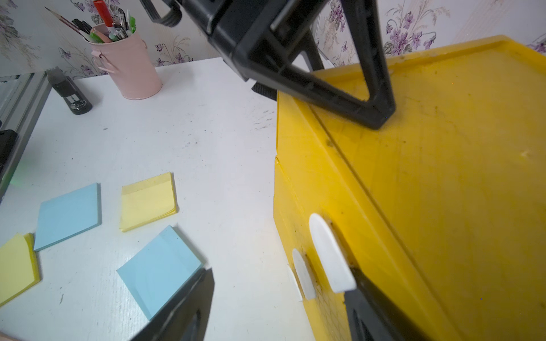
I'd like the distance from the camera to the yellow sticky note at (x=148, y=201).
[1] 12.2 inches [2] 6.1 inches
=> 1
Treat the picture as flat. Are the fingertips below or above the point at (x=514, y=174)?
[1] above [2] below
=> 2
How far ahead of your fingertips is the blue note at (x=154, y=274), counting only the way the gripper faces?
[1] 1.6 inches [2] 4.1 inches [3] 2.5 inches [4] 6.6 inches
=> 2
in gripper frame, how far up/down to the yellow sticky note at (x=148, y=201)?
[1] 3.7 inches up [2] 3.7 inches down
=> 2
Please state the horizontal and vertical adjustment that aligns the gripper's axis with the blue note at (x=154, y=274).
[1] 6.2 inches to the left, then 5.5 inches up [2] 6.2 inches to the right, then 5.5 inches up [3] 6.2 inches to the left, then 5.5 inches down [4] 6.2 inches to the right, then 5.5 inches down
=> 3
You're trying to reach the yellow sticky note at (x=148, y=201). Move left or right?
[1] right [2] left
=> 2
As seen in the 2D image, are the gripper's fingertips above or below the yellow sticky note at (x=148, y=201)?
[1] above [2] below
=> 2
